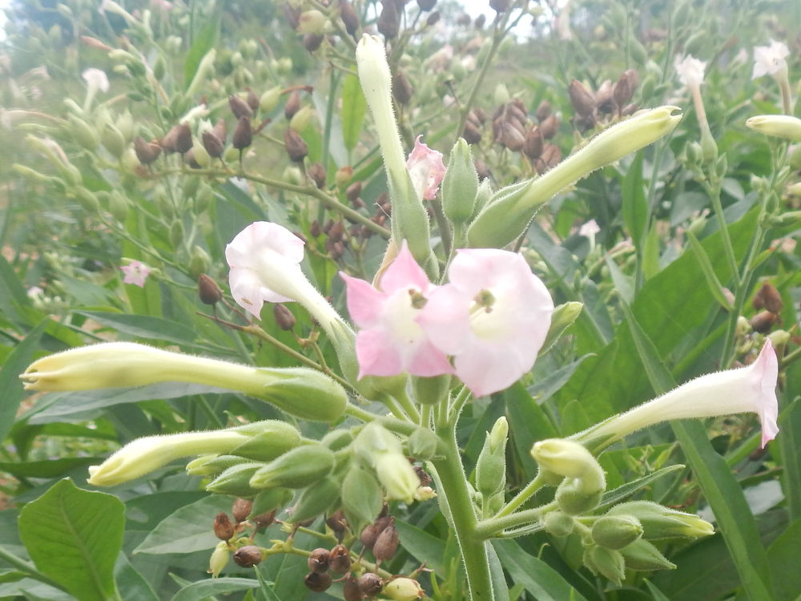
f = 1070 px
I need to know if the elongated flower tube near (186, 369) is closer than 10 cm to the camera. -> nope
